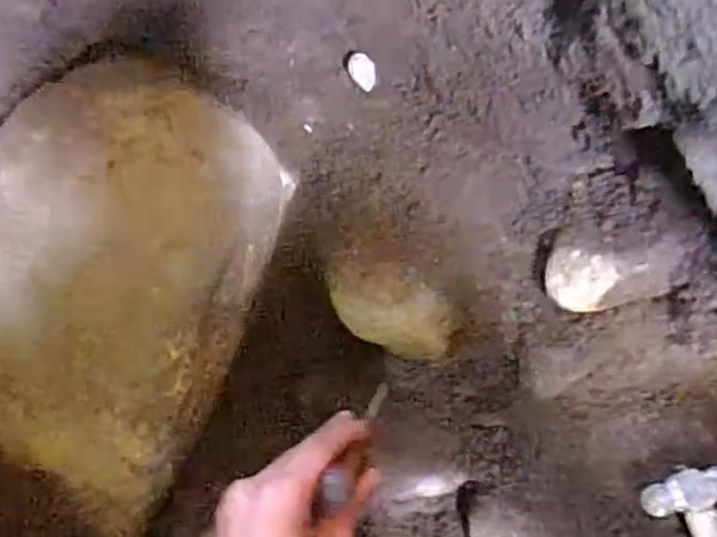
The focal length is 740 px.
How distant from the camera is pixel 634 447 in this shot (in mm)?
588

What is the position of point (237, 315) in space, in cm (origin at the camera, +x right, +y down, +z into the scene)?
(-8.9, 3.5, 53.7)

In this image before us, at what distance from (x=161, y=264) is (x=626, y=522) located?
39.6cm

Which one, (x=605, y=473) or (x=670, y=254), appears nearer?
(x=670, y=254)

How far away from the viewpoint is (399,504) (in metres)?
0.65

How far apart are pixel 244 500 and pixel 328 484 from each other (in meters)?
0.05

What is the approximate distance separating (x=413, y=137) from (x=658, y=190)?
0.586 feet

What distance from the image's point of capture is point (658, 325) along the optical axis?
54.4cm

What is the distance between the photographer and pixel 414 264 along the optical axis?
543 millimetres

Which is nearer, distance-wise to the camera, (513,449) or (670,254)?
(670,254)

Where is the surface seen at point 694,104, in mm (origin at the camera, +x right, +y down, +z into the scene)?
(185, -91, 433)

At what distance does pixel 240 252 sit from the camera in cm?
51.0

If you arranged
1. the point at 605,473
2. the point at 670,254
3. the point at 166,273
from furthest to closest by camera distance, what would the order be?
the point at 605,473
the point at 670,254
the point at 166,273

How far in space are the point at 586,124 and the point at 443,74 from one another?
12.1 cm

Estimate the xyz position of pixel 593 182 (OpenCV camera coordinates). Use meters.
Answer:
(0.172, -0.064, 0.567)

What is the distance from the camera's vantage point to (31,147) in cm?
47.6

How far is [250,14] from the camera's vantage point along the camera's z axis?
59.3cm

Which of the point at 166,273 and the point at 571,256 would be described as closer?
the point at 166,273

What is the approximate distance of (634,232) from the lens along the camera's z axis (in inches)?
20.91

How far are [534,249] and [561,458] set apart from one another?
0.555ft

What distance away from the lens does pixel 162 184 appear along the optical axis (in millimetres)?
454

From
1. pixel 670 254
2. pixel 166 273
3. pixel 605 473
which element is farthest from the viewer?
pixel 605 473

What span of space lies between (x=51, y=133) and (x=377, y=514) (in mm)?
413
